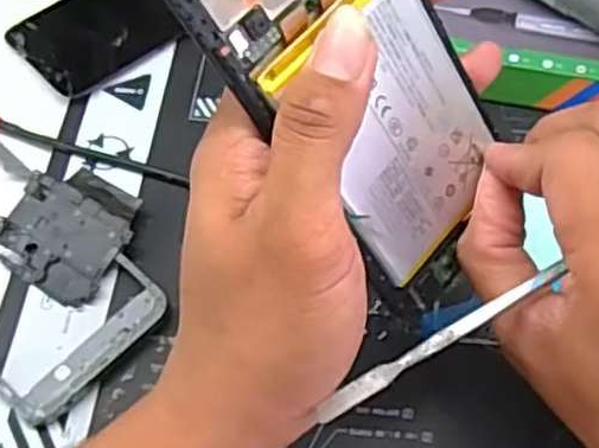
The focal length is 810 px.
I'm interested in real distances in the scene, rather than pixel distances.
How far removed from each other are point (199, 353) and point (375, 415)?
0.391 ft

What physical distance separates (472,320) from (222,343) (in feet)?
0.26

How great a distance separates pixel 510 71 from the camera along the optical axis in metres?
0.39

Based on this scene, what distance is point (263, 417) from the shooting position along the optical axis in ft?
0.79

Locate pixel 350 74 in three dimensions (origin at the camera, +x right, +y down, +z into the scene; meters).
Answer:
(0.015, -0.043, 0.231)

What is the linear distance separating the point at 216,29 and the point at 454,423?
193 millimetres

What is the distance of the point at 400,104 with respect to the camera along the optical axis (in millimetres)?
263

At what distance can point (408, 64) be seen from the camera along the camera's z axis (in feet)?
0.86

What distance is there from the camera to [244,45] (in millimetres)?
229

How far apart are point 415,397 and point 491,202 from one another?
0.10 meters

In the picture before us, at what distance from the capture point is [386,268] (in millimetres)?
274

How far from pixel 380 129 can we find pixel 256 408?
0.10 meters

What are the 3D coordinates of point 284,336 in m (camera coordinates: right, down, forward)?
(-0.004, 0.032, 0.229)

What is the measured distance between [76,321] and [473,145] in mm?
193

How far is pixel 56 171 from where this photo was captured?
407 mm

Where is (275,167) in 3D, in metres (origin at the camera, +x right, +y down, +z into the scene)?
(-0.006, -0.016, 0.227)

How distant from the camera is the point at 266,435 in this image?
245 millimetres

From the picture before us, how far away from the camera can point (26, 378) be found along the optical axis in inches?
13.73
